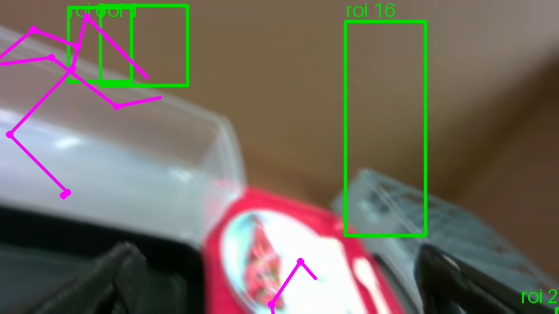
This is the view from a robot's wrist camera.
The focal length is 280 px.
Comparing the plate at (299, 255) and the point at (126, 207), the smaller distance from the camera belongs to the point at (126, 207).
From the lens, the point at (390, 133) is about 754mm away.
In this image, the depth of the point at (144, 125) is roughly 391mm.
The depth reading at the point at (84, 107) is 359mm.
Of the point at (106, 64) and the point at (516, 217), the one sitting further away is the point at (516, 217).
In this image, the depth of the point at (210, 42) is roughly 524mm.
